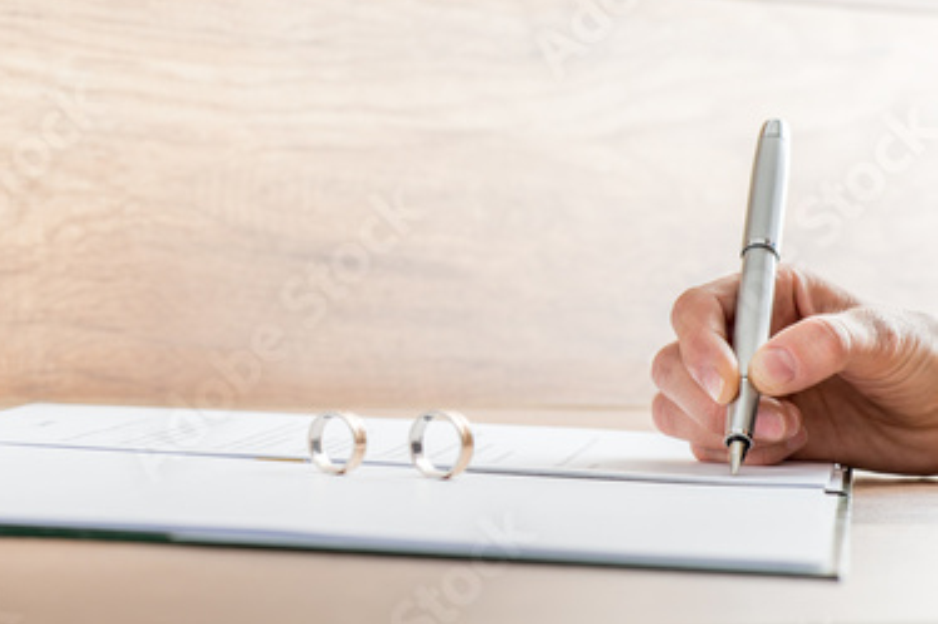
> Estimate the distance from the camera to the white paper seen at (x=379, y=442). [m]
0.727 m
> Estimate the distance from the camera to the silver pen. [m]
0.704 m
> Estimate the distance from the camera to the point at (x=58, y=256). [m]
0.928 m
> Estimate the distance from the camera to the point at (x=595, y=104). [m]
0.994 m
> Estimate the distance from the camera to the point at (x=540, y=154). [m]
0.985 m
